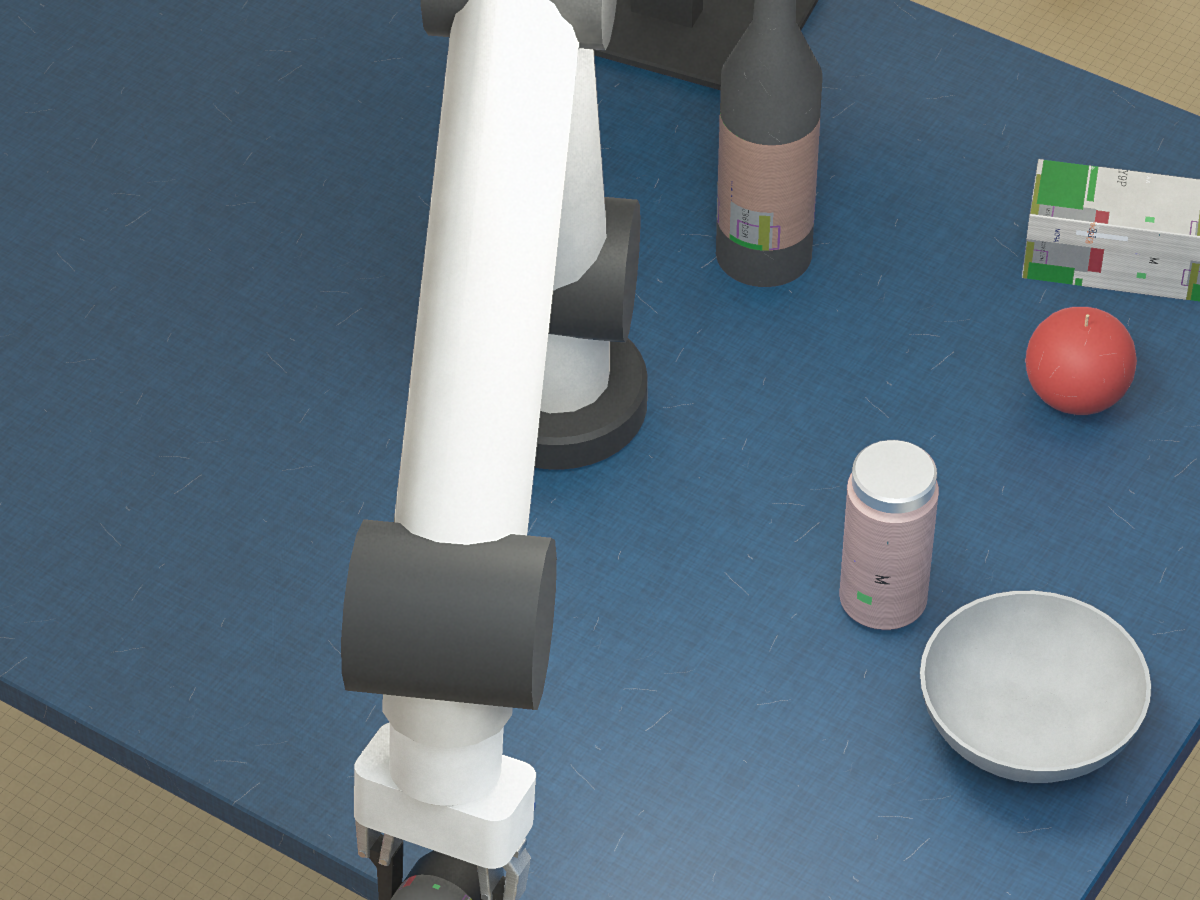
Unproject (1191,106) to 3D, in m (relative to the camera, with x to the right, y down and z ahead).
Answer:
(0.714, -0.415, 4.159)

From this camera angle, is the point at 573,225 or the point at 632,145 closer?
the point at 573,225

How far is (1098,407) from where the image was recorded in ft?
8.414

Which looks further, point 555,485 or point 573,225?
point 555,485

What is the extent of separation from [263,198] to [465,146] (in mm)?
705

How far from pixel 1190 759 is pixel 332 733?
53.51 inches

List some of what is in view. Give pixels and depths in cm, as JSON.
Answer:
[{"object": "jar", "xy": [888, 534], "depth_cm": 237.3}]

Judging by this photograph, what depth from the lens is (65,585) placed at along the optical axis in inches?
97.92

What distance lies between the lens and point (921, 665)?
2368 millimetres

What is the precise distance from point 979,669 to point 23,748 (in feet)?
4.584

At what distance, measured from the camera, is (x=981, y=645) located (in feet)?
7.939

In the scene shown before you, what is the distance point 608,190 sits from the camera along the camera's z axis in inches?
108.76

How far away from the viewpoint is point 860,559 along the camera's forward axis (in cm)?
240.5

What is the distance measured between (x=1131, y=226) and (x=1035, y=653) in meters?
0.390

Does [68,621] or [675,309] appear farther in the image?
[675,309]

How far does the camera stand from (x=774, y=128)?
2.565 metres

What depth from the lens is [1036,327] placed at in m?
2.658

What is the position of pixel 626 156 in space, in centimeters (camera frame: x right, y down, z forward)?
(2.1, -23.8, 278.9)
